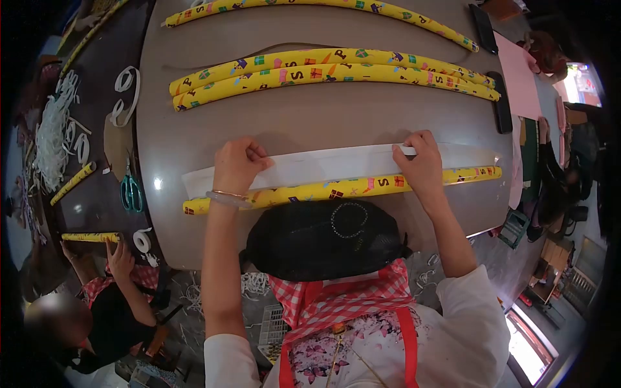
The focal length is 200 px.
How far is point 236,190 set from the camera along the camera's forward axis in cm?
24.4

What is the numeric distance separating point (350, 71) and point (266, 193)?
0.239 m

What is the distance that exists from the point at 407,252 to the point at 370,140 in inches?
9.36

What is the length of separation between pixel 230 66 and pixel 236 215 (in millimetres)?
236

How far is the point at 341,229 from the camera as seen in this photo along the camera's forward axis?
316 millimetres

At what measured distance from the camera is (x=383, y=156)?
336 millimetres

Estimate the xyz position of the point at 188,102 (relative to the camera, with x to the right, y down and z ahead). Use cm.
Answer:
(-20.9, -15.9, 26.7)

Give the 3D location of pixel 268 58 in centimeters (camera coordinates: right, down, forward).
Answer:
(-6.5, -21.4, 25.3)

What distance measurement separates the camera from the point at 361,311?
0.235 m

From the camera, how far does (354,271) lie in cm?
31.9

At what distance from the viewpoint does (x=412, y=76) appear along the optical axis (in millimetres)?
268

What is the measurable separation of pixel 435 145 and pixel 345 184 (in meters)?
0.172

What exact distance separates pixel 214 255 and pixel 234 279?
0.049m

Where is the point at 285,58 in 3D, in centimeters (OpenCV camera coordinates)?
(-3.8, -21.2, 25.6)

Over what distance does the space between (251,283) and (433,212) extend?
132.4 centimetres

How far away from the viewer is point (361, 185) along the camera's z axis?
312 mm

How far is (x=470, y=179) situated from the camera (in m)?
0.311

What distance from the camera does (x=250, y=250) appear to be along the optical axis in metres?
0.336
